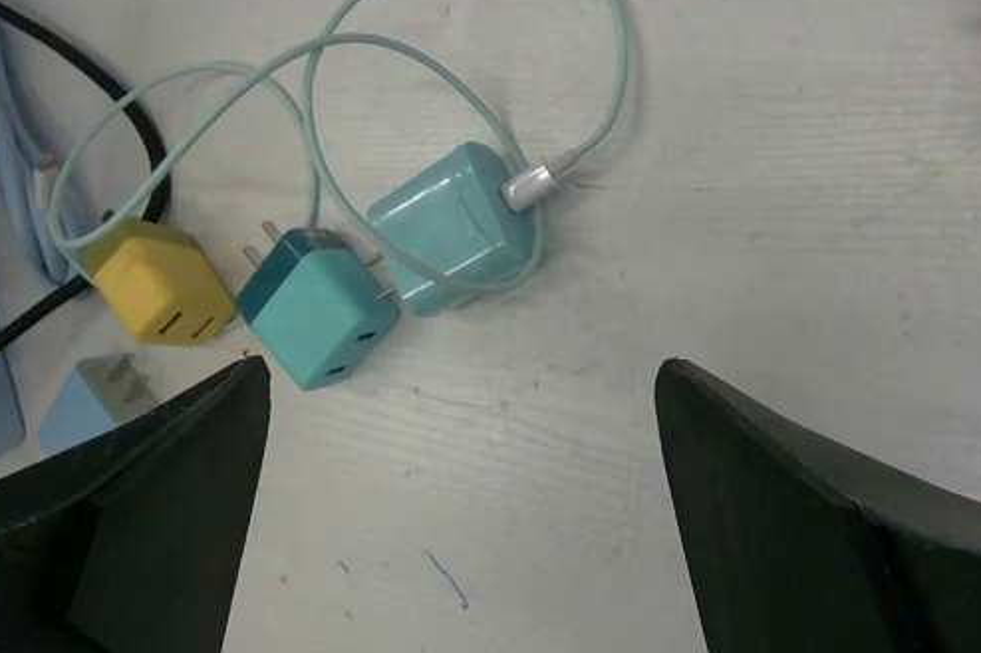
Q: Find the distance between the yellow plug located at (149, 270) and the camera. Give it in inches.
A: 11.2 in.
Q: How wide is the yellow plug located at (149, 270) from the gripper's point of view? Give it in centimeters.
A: 3.9 cm.
